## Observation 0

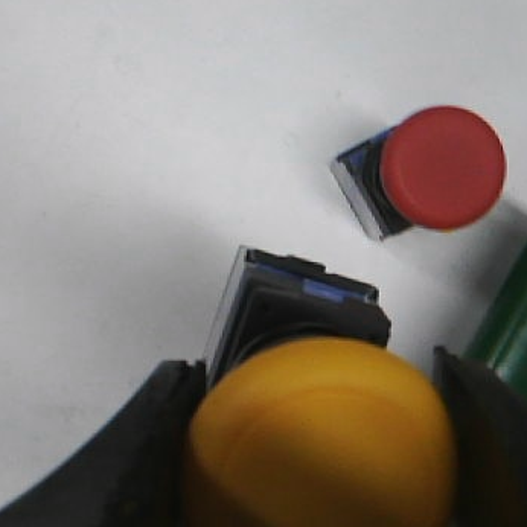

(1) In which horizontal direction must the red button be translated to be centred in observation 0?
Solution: left
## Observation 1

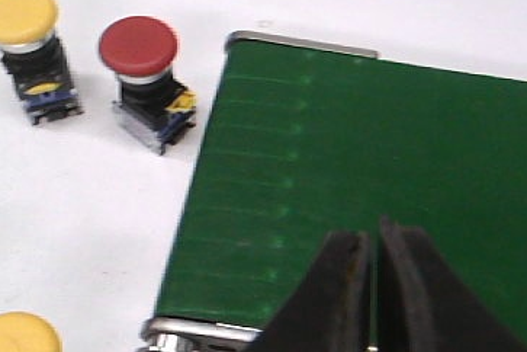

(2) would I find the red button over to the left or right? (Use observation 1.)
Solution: left
